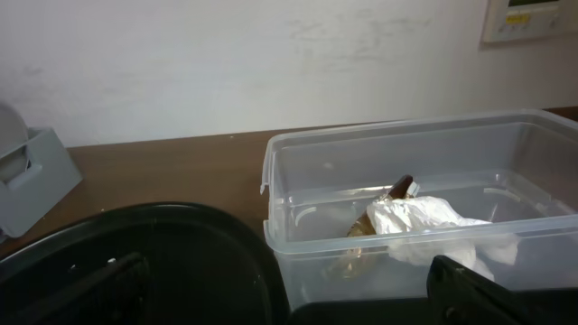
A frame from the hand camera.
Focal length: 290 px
Q: Right or left: which way to slide the gripper toward the tub located at (307, 194)?
A: right
Q: Tell me how far into the scene the tub located at (307, 194) sits, measured from the camera.
A: about 0.401 m
